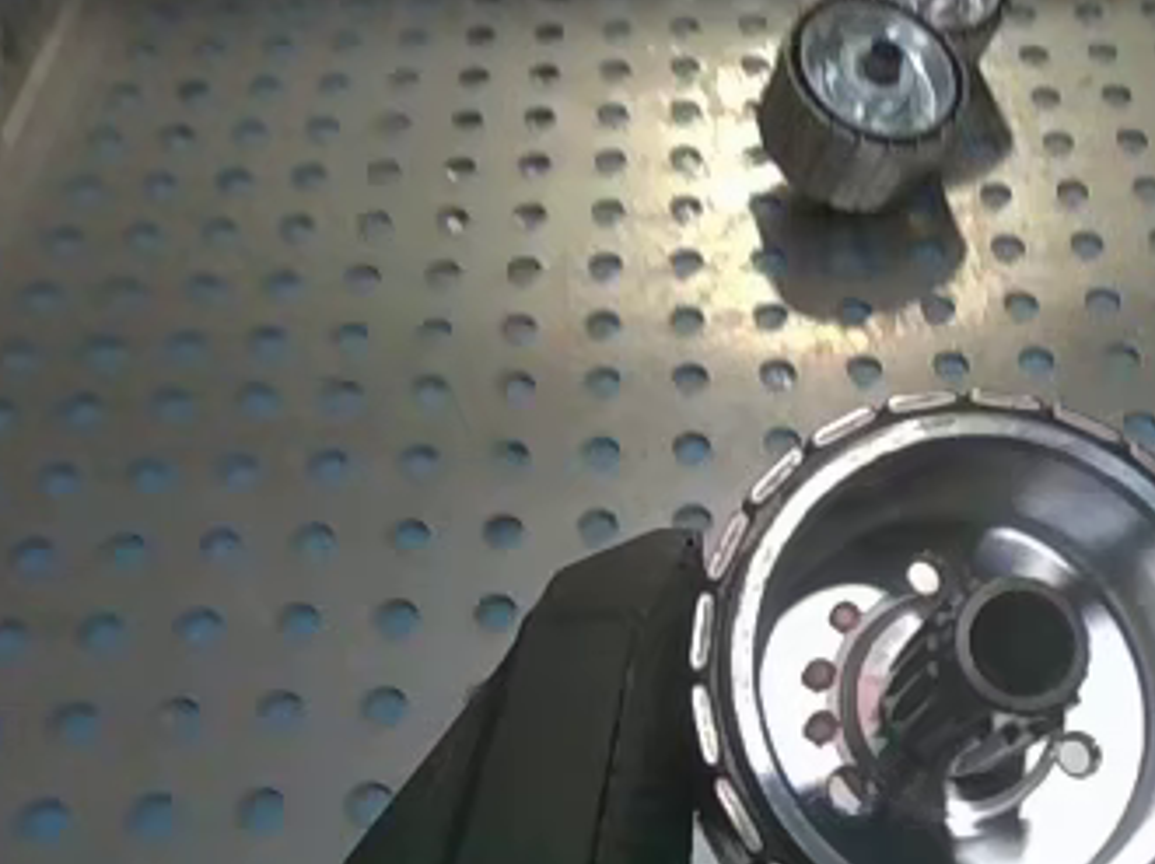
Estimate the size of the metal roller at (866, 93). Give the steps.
Physical size: about 3.7 cm
Opposite edges: (823, 204), (899, 13)
Apparent size = sqrt((899 - 823)^2 + (204 - 13)^2) = 206 px
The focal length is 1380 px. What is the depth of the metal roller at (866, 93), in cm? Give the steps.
Distance = focal length * physical size / apparent size = 1380 * 3.7 / 206 = 24.8 cm
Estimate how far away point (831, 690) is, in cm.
9.2
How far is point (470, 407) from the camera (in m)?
0.221
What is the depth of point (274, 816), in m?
0.178
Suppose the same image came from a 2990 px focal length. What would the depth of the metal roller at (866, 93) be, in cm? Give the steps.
Distance = focal length * physical size / apparent size = 2990 * 3.7 / 206 = 53.7 cm
